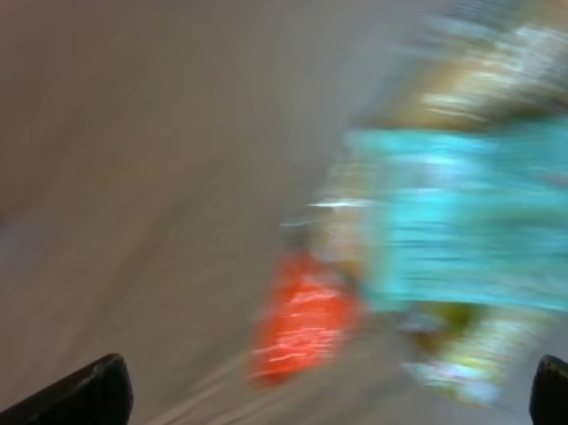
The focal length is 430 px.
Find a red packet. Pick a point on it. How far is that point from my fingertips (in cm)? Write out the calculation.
Where the fingertips would meet: at (327, 379), depth ≈ 9.5 cm
Red packet: at (310, 318), depth ≈ 22.7 cm
Ahead = object depth − fingertip depth = 22.7 − 9.5 = 13.2 cm
Right of the fingertips ≈ -0.9 cm
Down from the fingertips ≈ 1.6 cm
Distance = √(ahead² + right² + down²) = √(13.2² + (-0.9)² + 1.6²) = 13.3 cm
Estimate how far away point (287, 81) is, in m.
0.263
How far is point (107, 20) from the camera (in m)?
0.288
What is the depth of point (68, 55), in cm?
30.3
